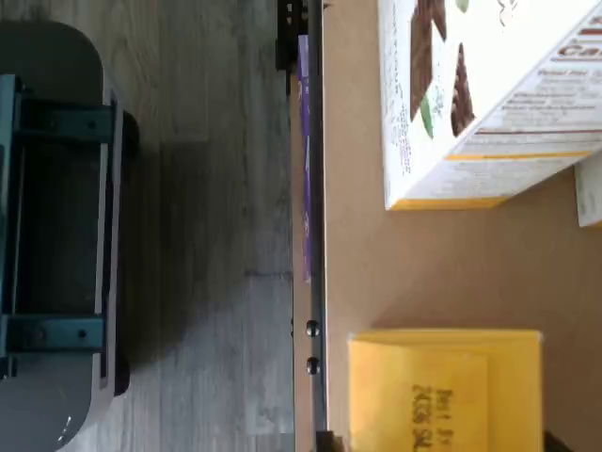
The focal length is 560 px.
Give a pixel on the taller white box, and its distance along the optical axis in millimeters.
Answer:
(489, 94), 137 millimeters

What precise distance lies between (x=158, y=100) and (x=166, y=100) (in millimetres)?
15

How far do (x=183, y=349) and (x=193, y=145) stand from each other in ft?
1.18

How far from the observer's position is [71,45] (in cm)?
68.5

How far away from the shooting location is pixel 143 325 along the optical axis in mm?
969

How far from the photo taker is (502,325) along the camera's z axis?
0.27 meters

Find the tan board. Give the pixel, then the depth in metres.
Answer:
(376, 265), 0.271 metres

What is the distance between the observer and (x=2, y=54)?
0.68 metres

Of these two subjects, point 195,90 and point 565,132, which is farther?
point 195,90

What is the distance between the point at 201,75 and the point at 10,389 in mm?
632

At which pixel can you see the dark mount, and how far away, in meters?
[56,236], 0.659 meters

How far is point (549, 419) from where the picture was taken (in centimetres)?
26.4

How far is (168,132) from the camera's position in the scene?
1.02 meters

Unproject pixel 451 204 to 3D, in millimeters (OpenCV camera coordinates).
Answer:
(66, -15, 263)

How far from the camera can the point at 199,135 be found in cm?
102.3

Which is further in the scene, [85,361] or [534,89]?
[85,361]

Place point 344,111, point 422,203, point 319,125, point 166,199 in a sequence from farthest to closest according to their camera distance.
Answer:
point 166,199 → point 319,125 → point 344,111 → point 422,203

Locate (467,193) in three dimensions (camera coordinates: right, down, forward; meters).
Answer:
(0.067, -0.018, 0.240)

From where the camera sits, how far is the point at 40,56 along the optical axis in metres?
0.68

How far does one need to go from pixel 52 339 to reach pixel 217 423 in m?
0.41
